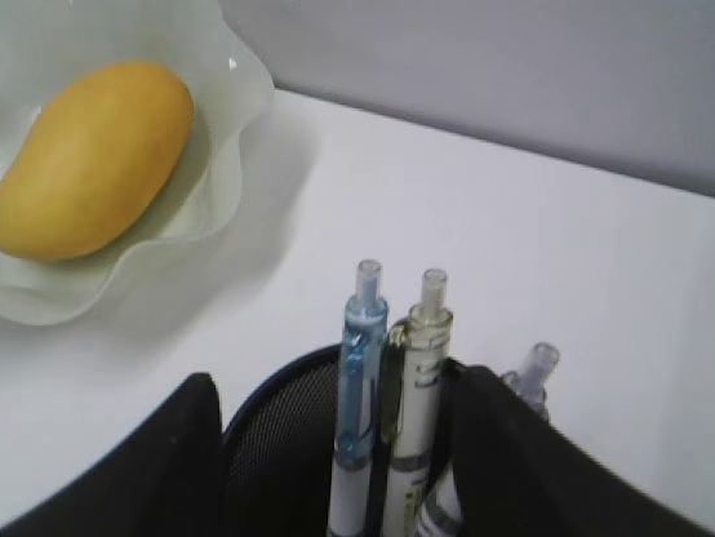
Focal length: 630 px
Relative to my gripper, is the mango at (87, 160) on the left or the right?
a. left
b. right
a. left
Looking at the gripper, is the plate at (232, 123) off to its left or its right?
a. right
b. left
b. left
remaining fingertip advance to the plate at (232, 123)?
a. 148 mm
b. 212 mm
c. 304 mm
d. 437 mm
b. 212 mm
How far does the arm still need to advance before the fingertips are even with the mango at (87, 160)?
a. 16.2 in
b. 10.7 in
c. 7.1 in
c. 7.1 in
